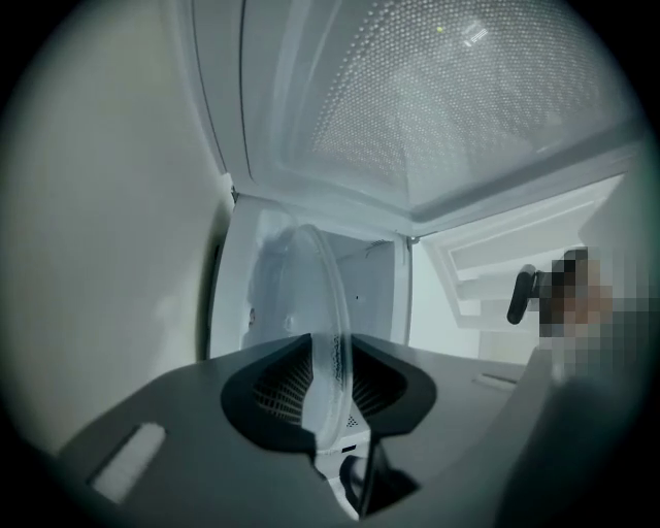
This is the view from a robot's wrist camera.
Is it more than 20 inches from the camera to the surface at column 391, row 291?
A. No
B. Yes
A
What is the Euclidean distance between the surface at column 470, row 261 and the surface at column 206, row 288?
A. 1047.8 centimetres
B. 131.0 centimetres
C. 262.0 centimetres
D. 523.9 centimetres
B
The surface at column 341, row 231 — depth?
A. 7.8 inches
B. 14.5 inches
A
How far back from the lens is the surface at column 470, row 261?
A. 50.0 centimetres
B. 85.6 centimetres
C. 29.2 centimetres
B
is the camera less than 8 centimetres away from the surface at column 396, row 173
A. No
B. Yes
A
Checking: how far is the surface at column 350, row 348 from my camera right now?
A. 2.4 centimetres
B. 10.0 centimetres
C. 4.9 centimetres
B
